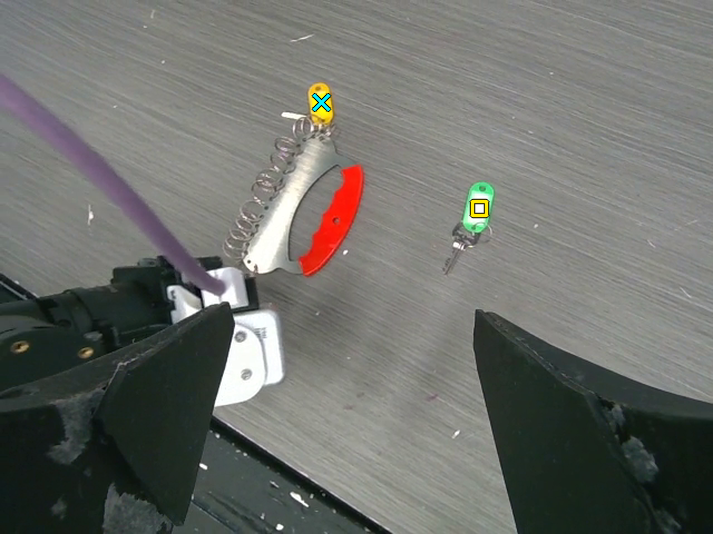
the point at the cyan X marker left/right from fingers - 1.4 inches left
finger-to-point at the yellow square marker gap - 10.9 inches
